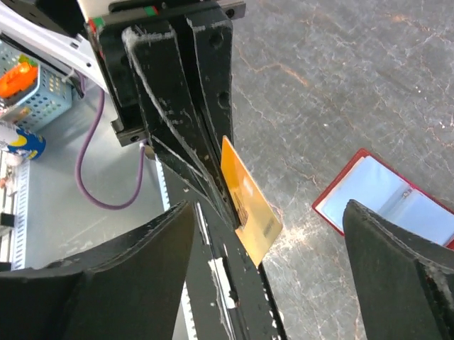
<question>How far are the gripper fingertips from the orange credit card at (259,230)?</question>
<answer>~3.1 centimetres.</answer>
